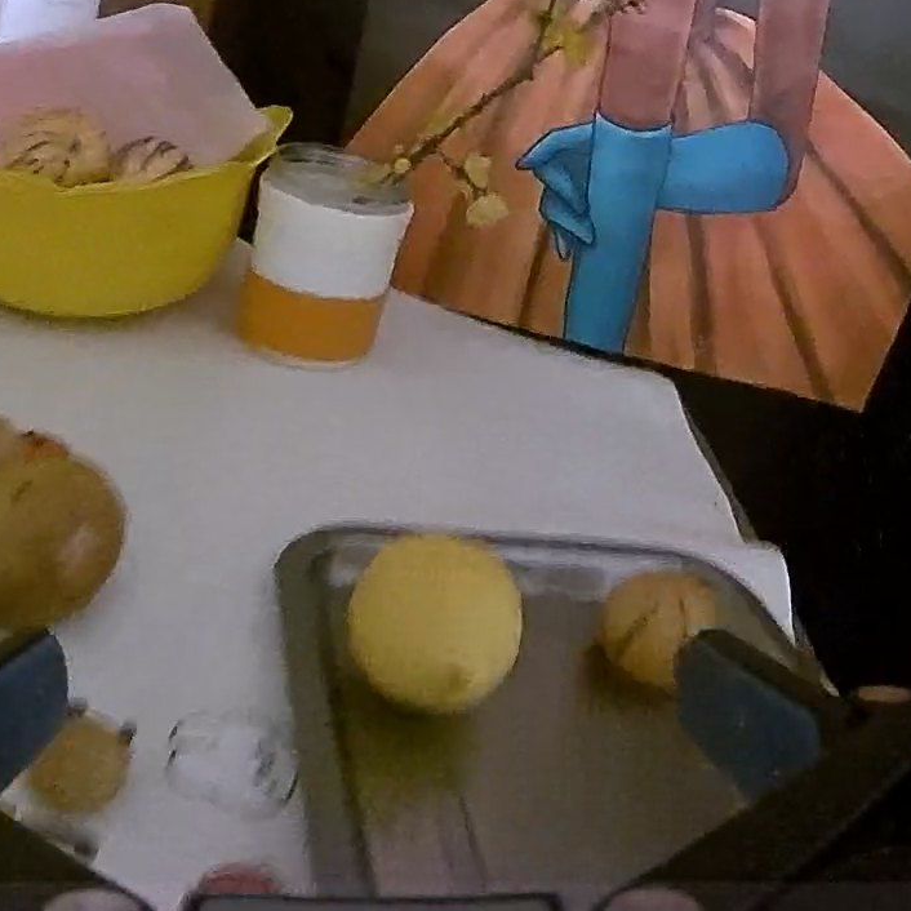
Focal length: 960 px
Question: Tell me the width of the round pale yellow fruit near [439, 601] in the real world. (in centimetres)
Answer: Probably around 5.5 centimetres.

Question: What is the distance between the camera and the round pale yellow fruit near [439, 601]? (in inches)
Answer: Somewhere near 11.4 inches.

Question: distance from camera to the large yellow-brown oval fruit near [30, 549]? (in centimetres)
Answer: Close to 27.7 centimetres.

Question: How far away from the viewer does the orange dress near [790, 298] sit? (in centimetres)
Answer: Approximately 87.0 centimetres.

